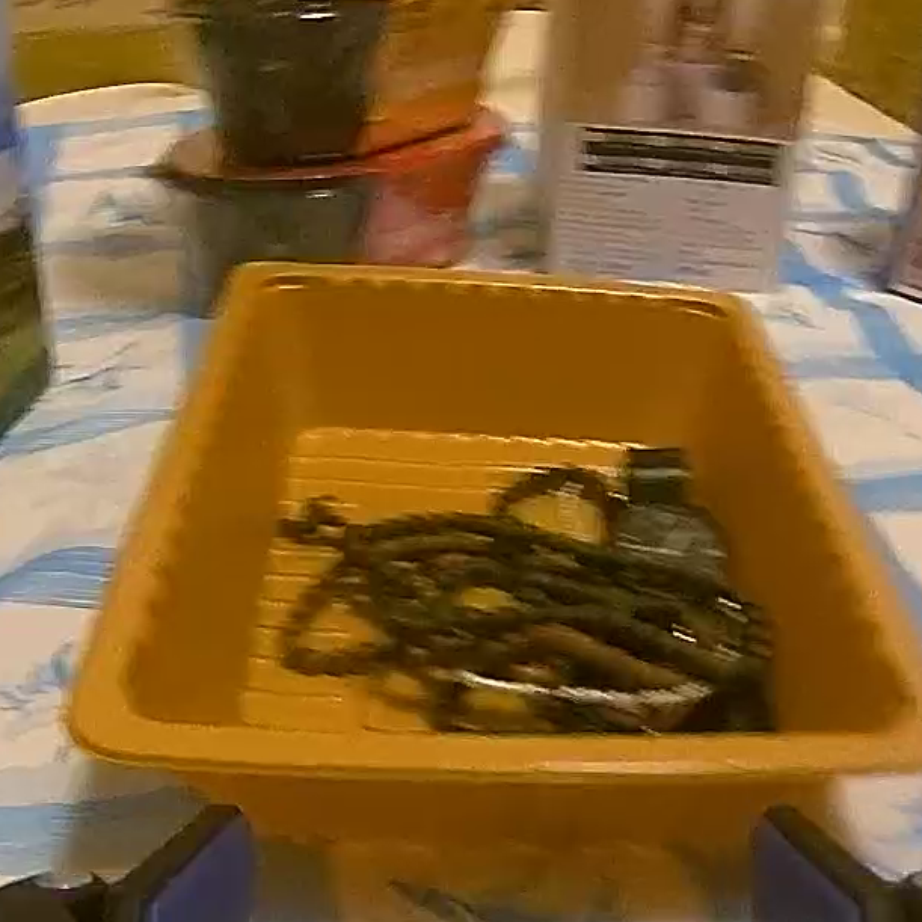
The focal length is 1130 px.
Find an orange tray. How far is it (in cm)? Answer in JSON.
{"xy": [362, 388], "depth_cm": 45.7}
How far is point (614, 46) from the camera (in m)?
0.536
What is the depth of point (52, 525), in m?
0.404
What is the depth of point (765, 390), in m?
0.399
